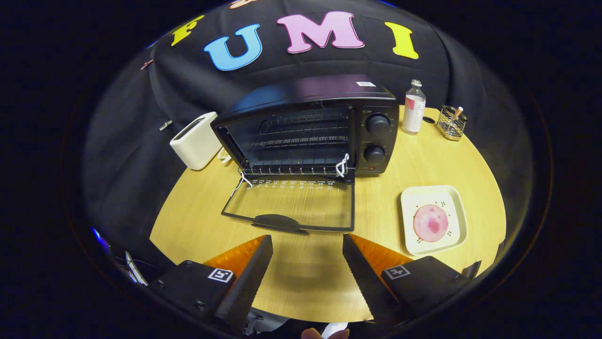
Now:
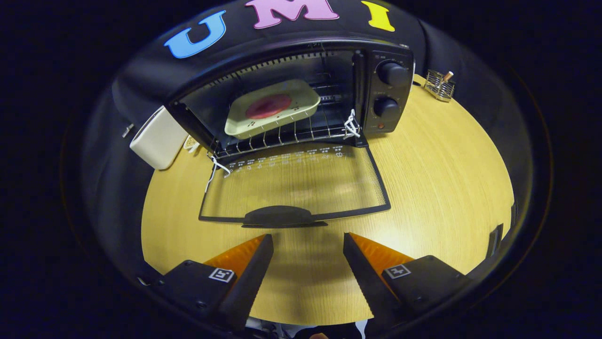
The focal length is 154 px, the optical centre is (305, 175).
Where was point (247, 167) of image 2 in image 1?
[265, 185]
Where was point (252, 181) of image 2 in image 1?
[266, 196]
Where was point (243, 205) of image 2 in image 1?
[256, 212]
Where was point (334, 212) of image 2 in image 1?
[317, 228]
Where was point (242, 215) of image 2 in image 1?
[253, 217]
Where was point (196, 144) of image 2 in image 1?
[229, 157]
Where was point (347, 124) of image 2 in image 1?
[339, 166]
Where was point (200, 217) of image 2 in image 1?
[222, 213]
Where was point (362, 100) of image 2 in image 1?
[355, 146]
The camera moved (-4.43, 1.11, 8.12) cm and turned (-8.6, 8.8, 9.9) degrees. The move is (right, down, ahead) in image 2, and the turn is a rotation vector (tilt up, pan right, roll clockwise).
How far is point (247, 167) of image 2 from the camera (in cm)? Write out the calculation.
Same point in image 1: (265, 185)
Lens distortion: small
Without the rotation = (265, 185) rotated by (8.6, -8.8, -9.9) degrees = (239, 171)
Parallax in x = 239 - 247 = -8 px, too small to triangulate
Depth: about 27.3 cm
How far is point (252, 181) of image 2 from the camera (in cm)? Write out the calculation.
Same point in image 1: (266, 196)
Lens distortion: small
Without the rotation = (266, 196) rotated by (8.6, -8.8, -9.9) degrees = (243, 182)
Parallax in x = 243 - 252 = -9 px, too small to triangulate
Depth: about 25.4 cm
